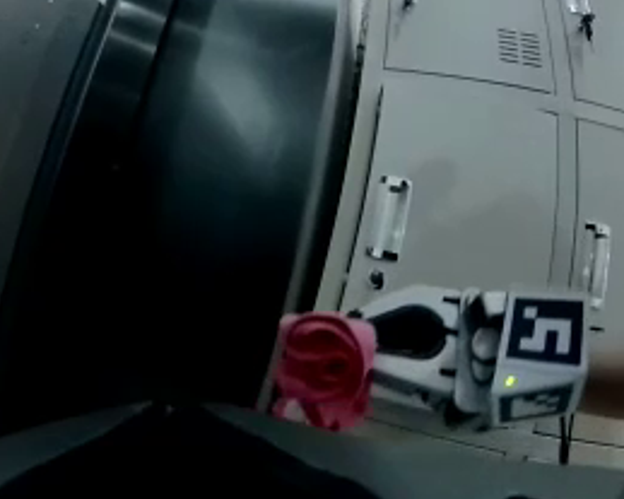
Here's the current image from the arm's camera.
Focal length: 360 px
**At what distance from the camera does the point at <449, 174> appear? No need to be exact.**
Roughly 49 centimetres from the viewpoint.

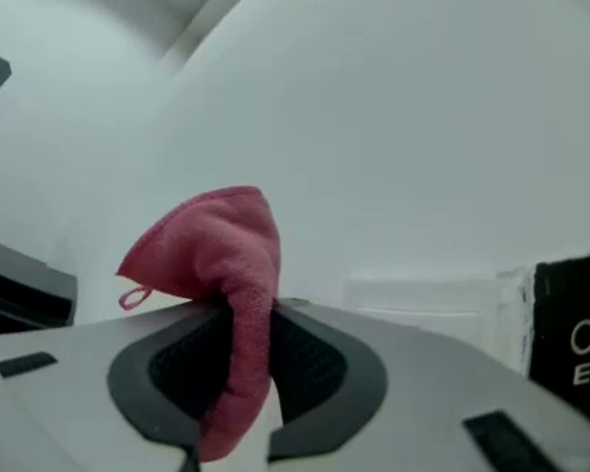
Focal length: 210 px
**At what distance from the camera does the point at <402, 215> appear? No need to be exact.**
Roughly 14 centimetres from the viewpoint.

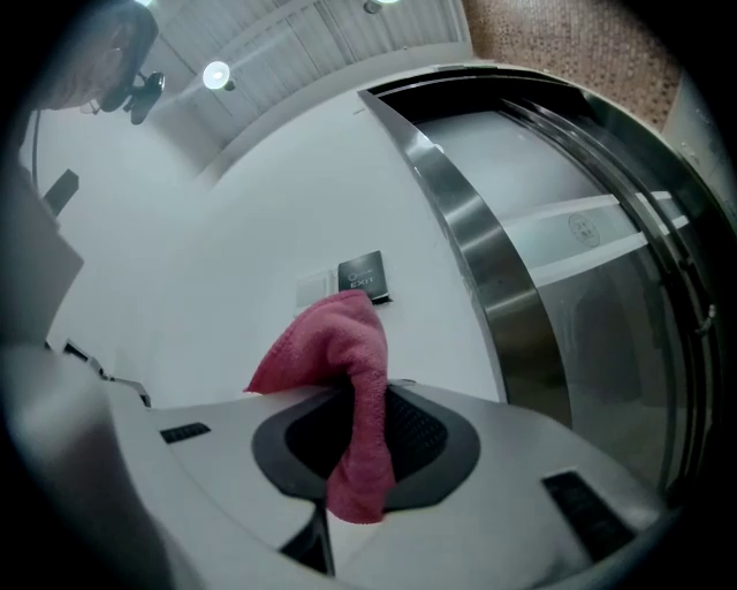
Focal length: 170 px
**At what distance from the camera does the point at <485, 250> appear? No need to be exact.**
Roughly 21 centimetres from the viewpoint.

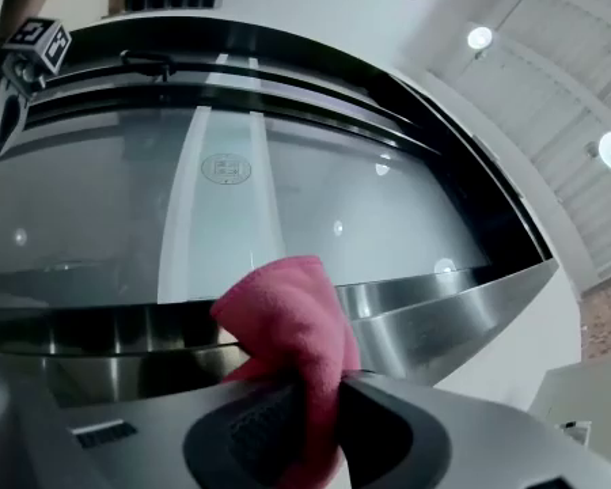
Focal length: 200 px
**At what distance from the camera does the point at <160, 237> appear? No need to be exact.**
Roughly 36 centimetres from the viewpoint.

